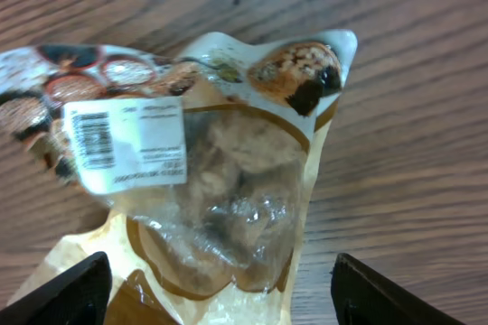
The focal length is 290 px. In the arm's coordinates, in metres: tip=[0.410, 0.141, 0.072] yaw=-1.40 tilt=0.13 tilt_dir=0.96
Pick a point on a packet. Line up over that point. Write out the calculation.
Packet: pixel (211, 121)
Going straight down, the gripper lands at: (232, 176)
Offset right in the picture ~ -0.009 m
Offset up in the picture ~ 0.037 m
Picture right, in the arm's axes = (cos(yaw), sin(yaw)) = (cos(-1.40), sin(-1.40)) = (0.170, -0.985)
Picture up, in the arm's axes = (-sin(yaw), cos(yaw)) = (0.985, 0.170)
Move = offset right * picture right + offset up * picture up = -0.009 * (0.170, -0.985) + 0.037 * (0.985, 0.170) = (0.035, 0.015) m
Target = tip + move = (0.410, 0.141) + (0.035, 0.015) = (0.445, 0.156) m
Distance to move = sqrt(0.035**2 + 0.015**2) = 0.038 m
Lined up already (within 0.02 m)? 0.038 >= 0.02, so no
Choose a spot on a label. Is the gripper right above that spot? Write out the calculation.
Label: pixel (125, 131)
Going straight down, the gripper lands at: (232, 176)
Offset right in the picture ~ -0.044 m
Offset up in the picture ~ 0.035 m
Picture right, in the arm's axes = (cos(yaw), sin(yaw)) = (cos(-1.40), sin(-1.40)) = (0.170, -0.985)
Picture up, in the arm's axes = (-sin(yaw), cos(yaw)) = (0.985, 0.170)
Move = offset right * picture right + offset up * picture up = -0.044 * (0.170, -0.985) + 0.035 * (0.985, 0.170) = (0.027, 0.049) m
Target = tip + move = (0.410, 0.141) + (0.027, 0.049) = (0.437, 0.190) m
Distance to move = sqrt(0.027**2 + 0.049**2) = 0.056 m
Lined up (within 0.02 m)? 0.056 >= 0.02, so no
